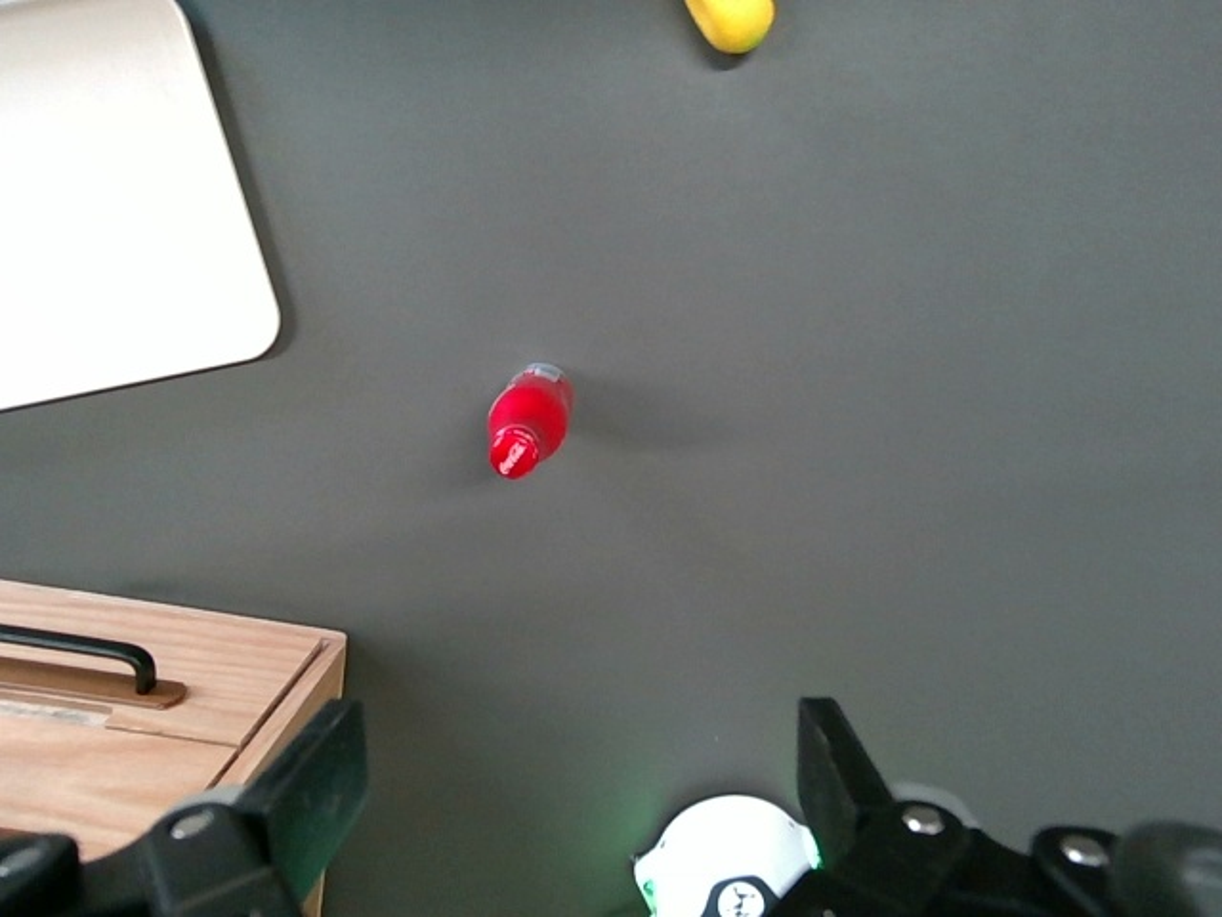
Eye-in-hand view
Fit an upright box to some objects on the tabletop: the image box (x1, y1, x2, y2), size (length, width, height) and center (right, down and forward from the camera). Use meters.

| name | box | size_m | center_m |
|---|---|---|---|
| red bottle | [487, 363, 573, 480] | [0.050, 0.045, 0.151] | [-0.053, -0.034, 0.510] |

